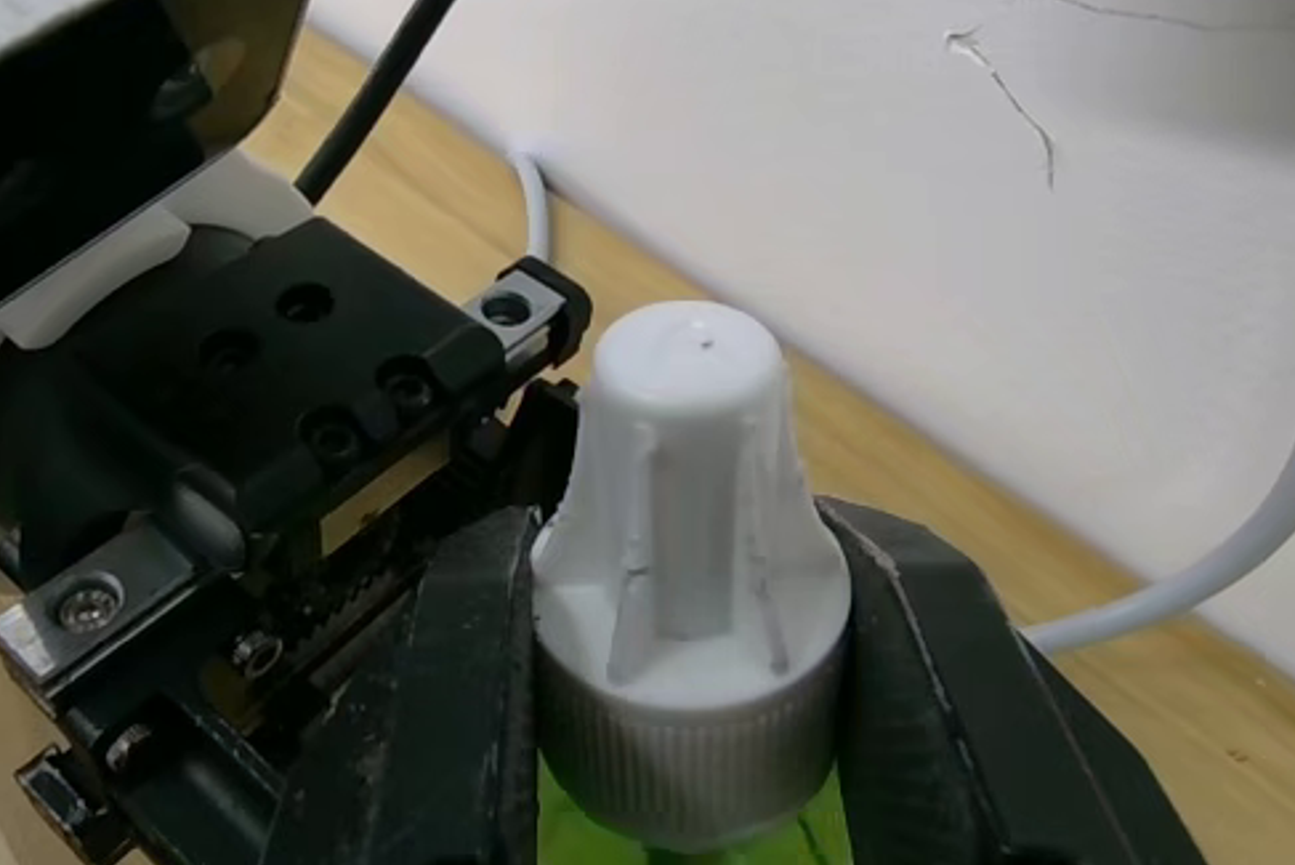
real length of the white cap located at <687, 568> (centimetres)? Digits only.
4.4
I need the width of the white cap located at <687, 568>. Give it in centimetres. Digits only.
2.4
